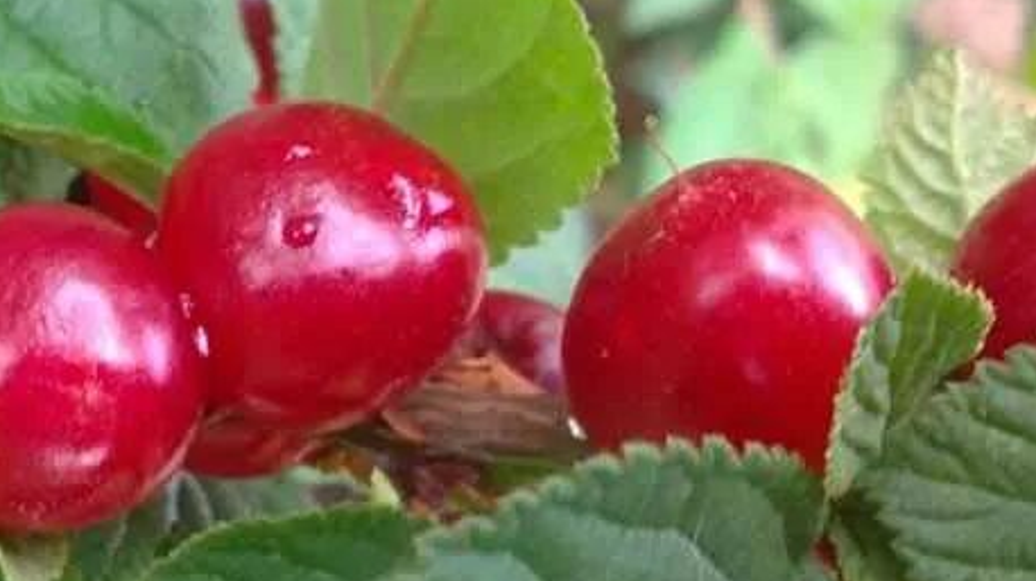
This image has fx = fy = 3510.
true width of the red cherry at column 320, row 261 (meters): 0.014
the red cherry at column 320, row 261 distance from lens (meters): 0.151
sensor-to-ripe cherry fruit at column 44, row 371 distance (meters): 0.147
